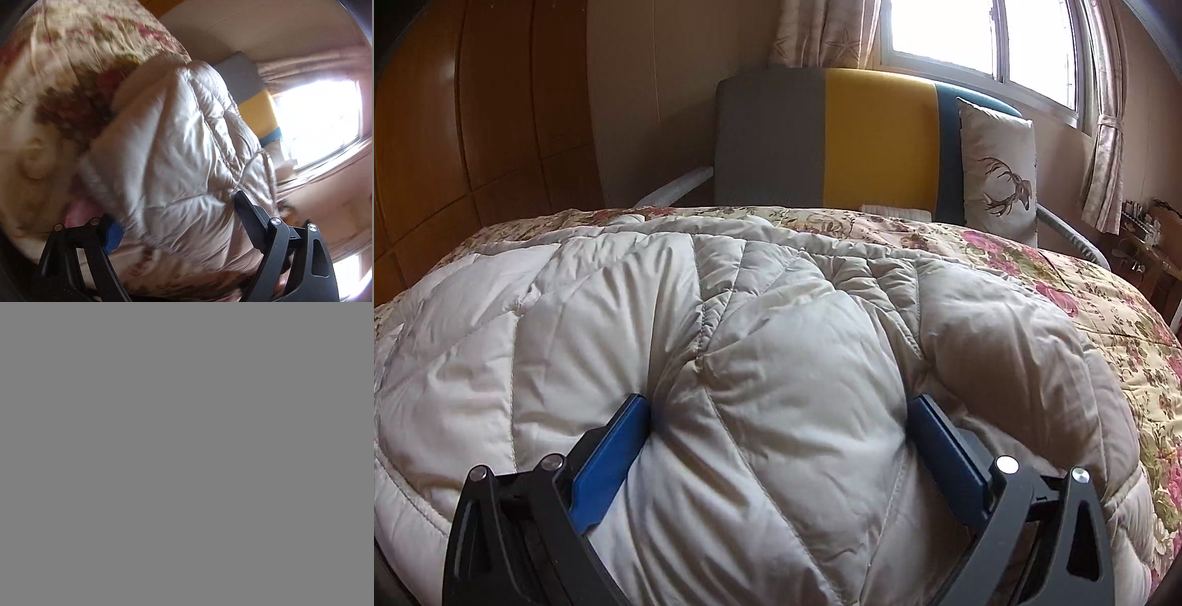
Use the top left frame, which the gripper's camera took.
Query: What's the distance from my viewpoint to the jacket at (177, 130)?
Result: 3 in
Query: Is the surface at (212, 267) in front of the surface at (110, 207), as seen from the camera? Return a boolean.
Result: False
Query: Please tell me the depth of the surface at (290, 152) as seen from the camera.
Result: 61 in
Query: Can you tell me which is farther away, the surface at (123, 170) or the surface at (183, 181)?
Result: The surface at (183, 181)
